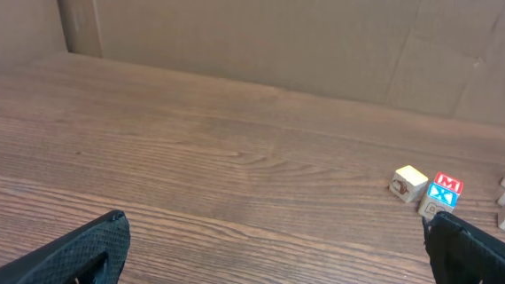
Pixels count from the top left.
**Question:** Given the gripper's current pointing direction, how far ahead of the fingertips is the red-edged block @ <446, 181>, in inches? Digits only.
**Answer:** 8.6

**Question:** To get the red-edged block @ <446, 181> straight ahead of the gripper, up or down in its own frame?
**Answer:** down

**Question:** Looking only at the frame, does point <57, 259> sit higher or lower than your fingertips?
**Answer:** lower

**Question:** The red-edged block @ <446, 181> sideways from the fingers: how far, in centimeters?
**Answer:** right 21.3

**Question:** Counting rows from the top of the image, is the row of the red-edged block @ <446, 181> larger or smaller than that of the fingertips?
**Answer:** smaller

